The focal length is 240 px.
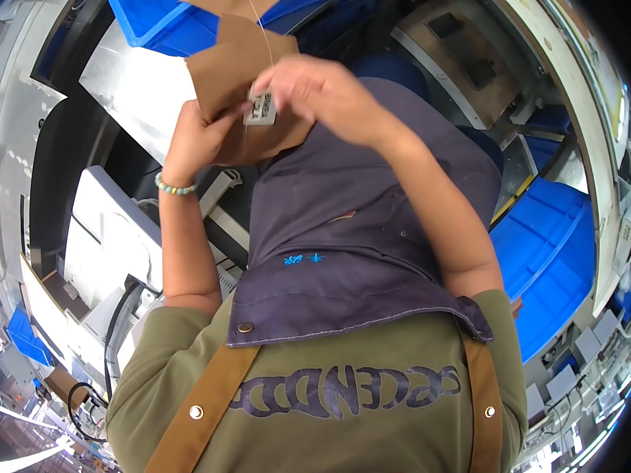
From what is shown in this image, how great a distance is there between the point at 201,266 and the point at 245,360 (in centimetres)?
19.8

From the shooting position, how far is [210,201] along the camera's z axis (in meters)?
0.936

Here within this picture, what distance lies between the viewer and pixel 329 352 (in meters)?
0.175

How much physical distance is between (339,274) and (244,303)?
86 millimetres

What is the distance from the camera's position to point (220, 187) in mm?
927

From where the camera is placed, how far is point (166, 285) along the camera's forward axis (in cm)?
29.7

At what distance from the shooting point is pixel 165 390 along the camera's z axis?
13.3cm

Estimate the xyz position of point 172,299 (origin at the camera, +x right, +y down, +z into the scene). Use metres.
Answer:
(-0.203, 0.091, 0.296)

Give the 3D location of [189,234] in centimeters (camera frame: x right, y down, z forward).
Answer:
(-15.9, -0.4, 27.8)

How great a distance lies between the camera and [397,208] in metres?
0.350

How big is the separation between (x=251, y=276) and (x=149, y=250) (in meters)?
0.346

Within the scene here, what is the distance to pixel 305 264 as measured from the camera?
21.8cm

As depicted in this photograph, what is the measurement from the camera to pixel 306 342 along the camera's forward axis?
17.3 centimetres

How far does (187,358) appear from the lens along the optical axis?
0.160 meters

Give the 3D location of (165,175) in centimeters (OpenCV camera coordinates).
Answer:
(-16.6, -7.2, 23.0)
